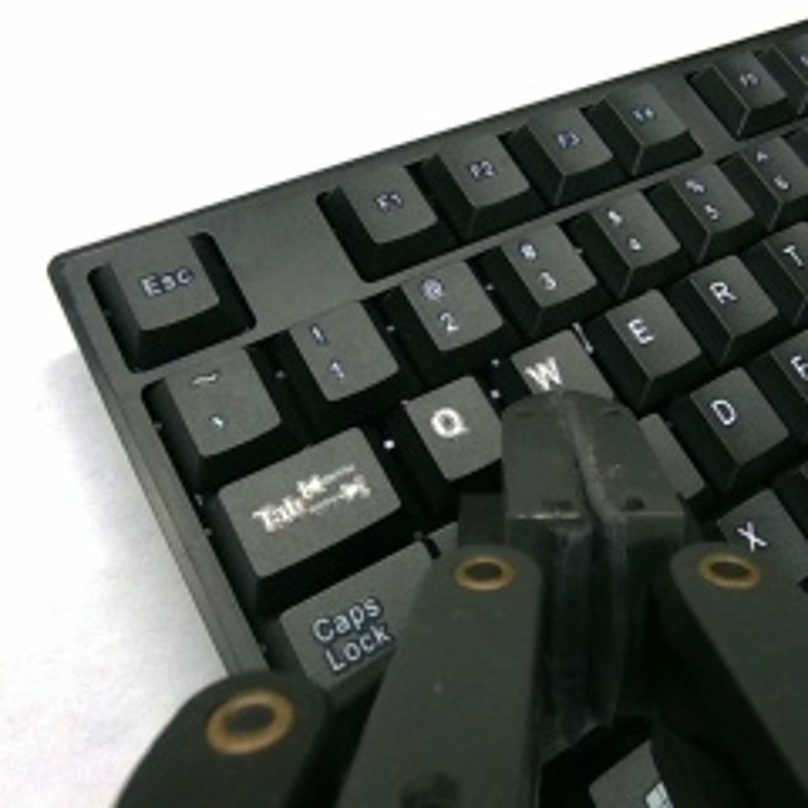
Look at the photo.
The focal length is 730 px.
- real length of the key at 304,520: 0.025 meters
- required jaw opening for the key at 304,520: 0.017 meters
